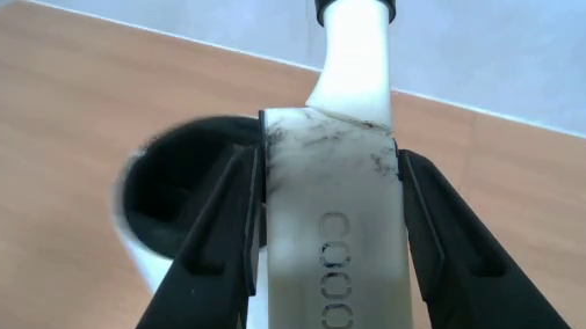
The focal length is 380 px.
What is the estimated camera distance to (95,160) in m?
0.56

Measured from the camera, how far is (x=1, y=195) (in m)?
0.53

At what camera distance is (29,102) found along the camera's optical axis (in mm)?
683

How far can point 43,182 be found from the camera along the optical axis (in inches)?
21.15

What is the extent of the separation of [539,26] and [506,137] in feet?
0.54

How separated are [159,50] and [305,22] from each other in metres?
0.31

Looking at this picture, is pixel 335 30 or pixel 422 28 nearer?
pixel 335 30

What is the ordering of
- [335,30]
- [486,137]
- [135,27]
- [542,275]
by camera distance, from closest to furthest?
1. [335,30]
2. [542,275]
3. [486,137]
4. [135,27]

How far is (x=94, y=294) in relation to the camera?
41.1 centimetres

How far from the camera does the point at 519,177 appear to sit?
0.51 metres

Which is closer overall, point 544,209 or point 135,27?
point 544,209

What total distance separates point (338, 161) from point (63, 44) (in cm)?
90.4

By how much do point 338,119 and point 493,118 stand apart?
0.56 m

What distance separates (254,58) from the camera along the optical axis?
718 millimetres

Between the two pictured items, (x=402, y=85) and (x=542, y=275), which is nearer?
(x=542, y=275)

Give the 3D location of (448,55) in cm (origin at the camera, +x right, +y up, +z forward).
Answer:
(22.9, 16.2, 55.4)

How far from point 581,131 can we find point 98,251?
0.68 metres

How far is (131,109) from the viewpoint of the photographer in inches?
25.72

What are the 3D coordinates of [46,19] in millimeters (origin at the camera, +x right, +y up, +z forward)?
(-559, 331, 879)

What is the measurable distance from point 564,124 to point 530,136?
4.7 centimetres

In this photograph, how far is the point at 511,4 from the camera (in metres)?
0.48

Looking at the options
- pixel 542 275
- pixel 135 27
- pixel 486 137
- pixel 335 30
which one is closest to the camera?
pixel 335 30

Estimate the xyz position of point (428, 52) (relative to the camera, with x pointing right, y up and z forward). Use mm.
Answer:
(204, 168, 566)
